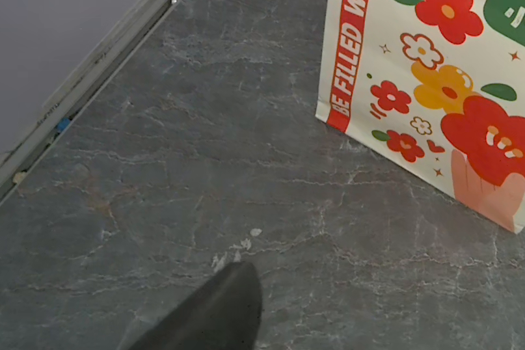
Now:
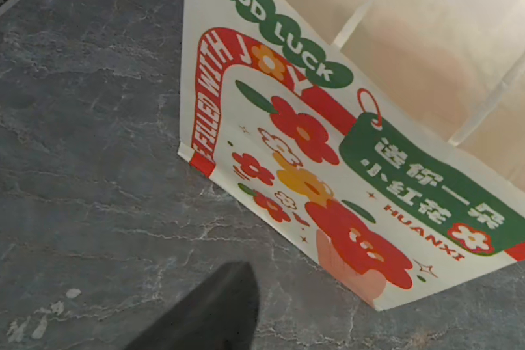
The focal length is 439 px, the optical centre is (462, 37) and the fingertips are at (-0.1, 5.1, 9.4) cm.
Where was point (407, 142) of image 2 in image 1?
out of view
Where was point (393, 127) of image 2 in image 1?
out of view
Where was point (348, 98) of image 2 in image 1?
out of view
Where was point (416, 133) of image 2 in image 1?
out of view
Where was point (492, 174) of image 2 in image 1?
out of view
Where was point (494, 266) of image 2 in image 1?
out of view
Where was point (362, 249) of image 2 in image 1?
[500, 150]
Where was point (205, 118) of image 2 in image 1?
[346, 56]
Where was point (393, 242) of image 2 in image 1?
out of view
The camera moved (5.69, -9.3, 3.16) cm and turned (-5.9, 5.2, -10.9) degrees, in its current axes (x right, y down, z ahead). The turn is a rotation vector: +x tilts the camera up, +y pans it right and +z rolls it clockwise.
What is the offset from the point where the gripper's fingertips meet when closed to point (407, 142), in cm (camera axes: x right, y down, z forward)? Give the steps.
Same point in image 1: out of view, so can't triangulate
Estimated depth ≈ 18.8 cm
Right of the camera ≈ -2.4 cm
Down from the camera ≈ 4.2 cm
From the fingertips = (right, down, depth) − fingertips = (-2.4, 4.2, 18.8) − (-0.1, 5.1, 9.4) = (-2.3, -0.9, 9.4) cm
Would closing now pinch that exact spot? no
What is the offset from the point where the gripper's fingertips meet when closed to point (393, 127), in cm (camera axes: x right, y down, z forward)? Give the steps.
Same point in image 1: out of view, so can't triangulate
Estimated depth ≈ 18.7 cm
Right of the camera ≈ -2.9 cm
Down from the camera ≈ 3.6 cm
From the fingertips = (right, down, depth) − fingertips = (-2.9, 3.6, 18.7) − (-0.1, 5.1, 9.4) = (-2.8, -1.5, 9.3) cm
Would closing now pinch that exact spot? no
